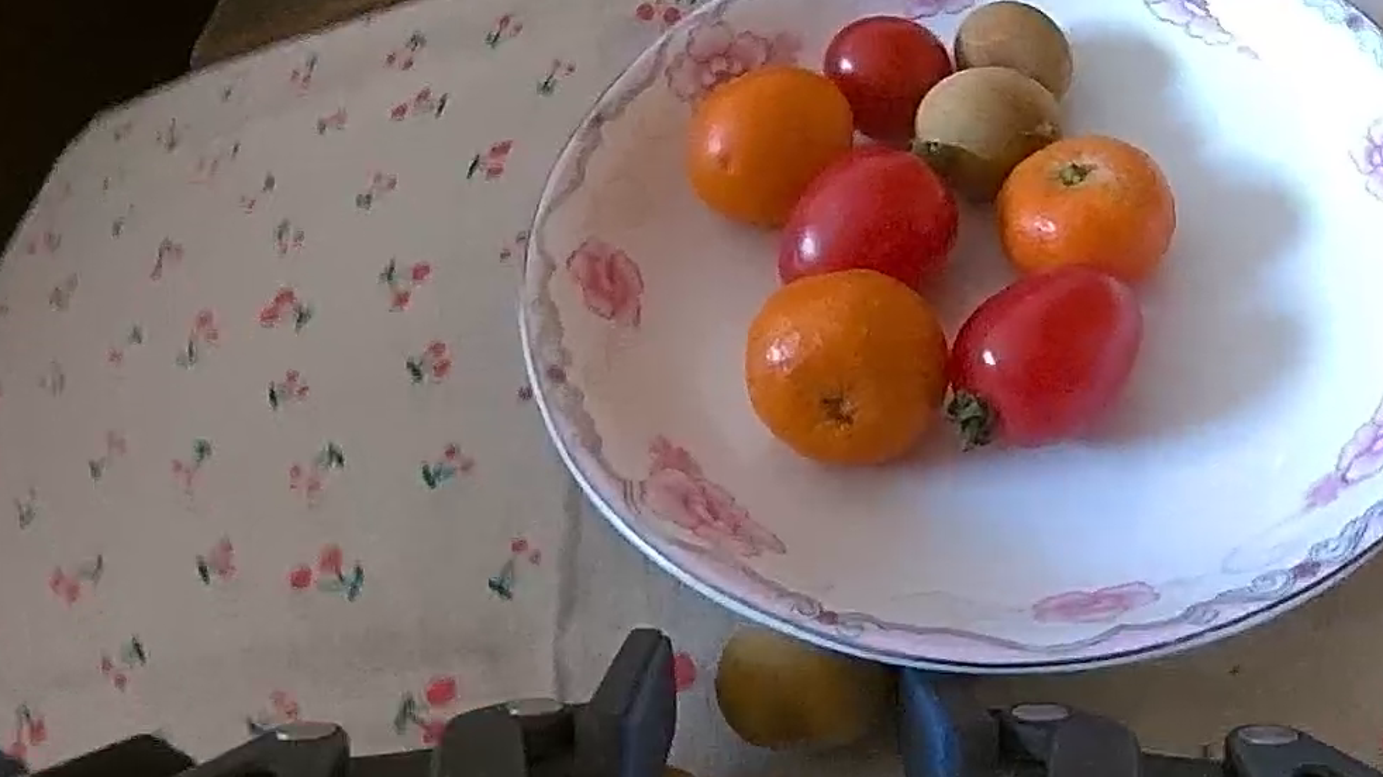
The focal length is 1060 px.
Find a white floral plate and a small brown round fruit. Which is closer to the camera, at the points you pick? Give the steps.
White floral plate: pixel (1330, 287), depth ~ 18.4 cm
Small brown round fruit: pixel (782, 694), depth ~ 15.4 cm
Compare the depths: 15.4 < 18.4
Closer to the camera: small brown round fruit
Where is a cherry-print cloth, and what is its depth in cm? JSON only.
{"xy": [226, 465], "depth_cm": 23.2}
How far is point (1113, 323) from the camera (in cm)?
17.1
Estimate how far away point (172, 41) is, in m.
0.471
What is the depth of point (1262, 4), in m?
0.205
